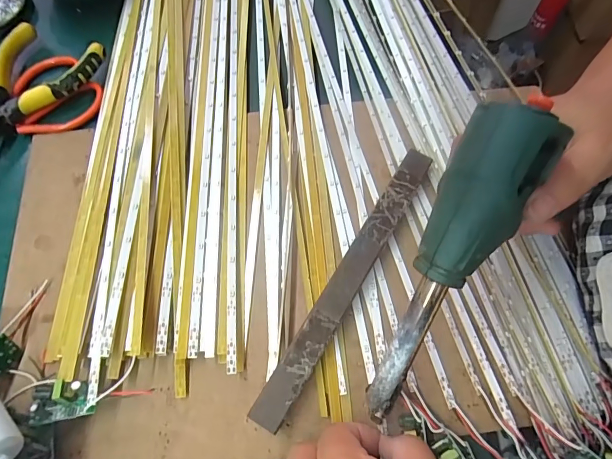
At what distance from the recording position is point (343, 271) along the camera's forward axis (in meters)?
0.255

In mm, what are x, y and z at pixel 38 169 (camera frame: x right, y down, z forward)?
(-215, -48, 319)

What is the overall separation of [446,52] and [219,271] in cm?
27.7

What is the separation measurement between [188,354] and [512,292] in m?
0.222

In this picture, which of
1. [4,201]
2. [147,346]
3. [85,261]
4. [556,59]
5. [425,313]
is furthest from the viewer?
[556,59]

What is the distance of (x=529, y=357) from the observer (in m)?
0.236

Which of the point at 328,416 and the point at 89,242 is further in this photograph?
the point at 89,242

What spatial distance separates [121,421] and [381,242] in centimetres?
20.2

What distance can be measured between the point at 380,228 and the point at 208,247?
0.123m

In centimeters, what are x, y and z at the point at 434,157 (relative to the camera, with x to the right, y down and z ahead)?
(9.9, -5.5, 29.4)

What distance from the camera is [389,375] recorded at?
0.206 m

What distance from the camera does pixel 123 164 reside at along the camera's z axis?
293 millimetres

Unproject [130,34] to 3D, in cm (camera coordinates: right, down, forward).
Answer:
(-15.5, -17.3, 35.1)

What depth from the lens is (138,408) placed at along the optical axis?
0.244 m

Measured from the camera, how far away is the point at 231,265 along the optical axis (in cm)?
27.3

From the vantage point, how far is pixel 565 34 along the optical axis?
937mm

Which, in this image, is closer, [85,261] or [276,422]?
[276,422]

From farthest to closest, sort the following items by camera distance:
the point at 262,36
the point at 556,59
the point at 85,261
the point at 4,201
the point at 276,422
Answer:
the point at 556,59
the point at 262,36
the point at 4,201
the point at 85,261
the point at 276,422

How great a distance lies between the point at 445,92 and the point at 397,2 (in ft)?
0.351

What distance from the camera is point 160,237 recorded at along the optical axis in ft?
0.906

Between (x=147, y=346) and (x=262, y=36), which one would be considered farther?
(x=262, y=36)

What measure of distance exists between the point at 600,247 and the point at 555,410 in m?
0.101

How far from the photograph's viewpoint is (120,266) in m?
0.261
